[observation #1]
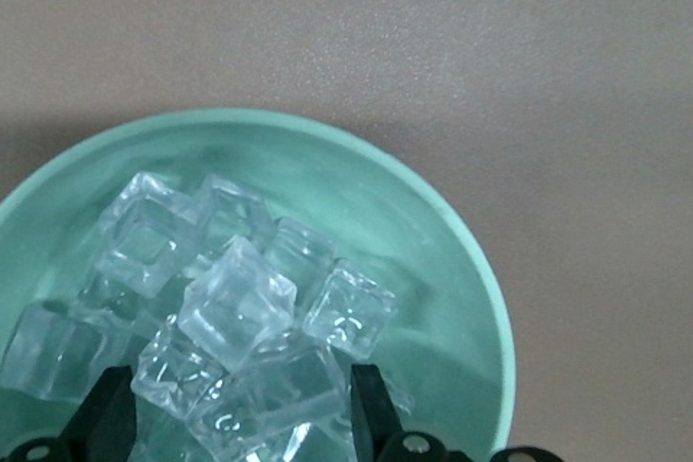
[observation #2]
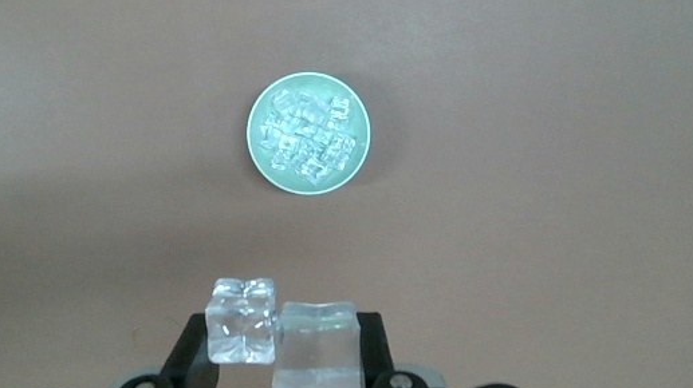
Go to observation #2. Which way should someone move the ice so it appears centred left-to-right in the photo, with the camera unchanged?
right

